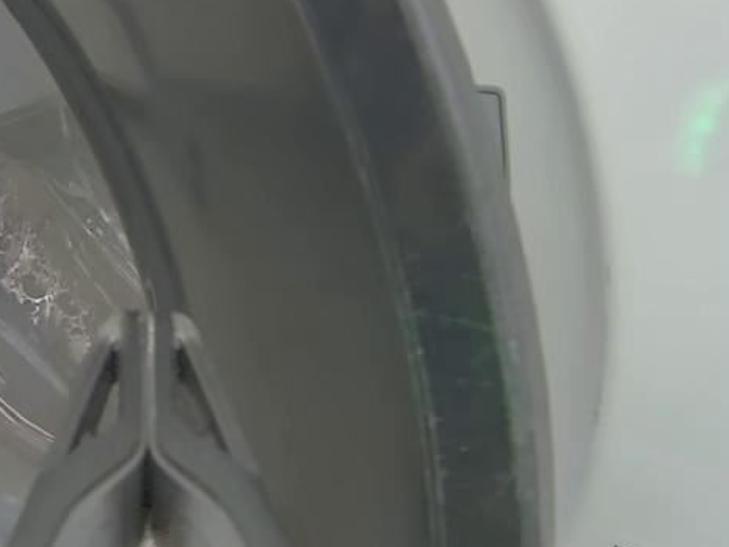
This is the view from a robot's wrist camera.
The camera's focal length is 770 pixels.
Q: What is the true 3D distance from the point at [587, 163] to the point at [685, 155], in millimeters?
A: The distance is about 21 mm.
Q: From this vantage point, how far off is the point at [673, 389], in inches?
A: That's 8.0 in.
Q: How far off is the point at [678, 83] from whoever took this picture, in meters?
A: The point at [678, 83] sits about 0.182 m away.
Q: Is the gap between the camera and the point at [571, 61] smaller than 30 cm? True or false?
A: true
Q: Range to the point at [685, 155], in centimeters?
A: About 18.6 cm.
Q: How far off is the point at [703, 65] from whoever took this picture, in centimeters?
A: Roughly 17.9 cm.
